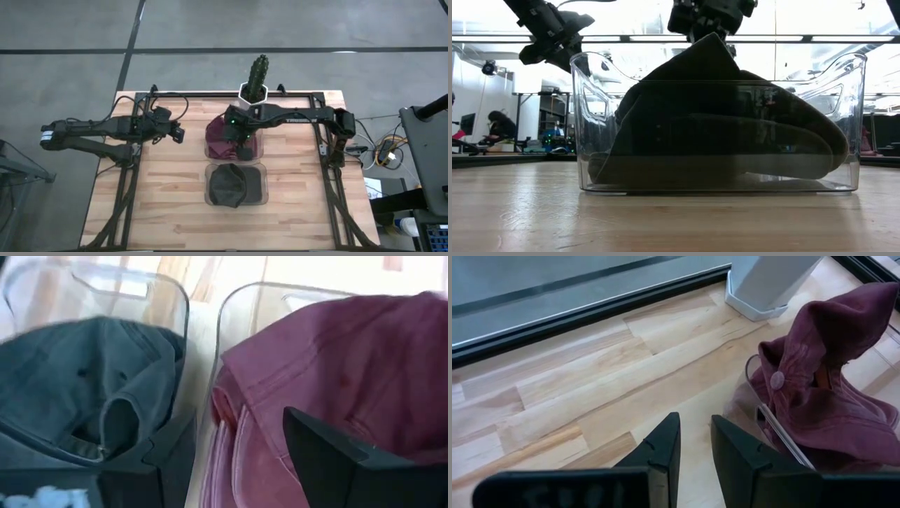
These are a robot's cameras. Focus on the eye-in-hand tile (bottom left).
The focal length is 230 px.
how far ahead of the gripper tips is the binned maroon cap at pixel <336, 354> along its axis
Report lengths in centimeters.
5.7 cm

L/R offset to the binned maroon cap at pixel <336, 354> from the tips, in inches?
2.6 in to the right

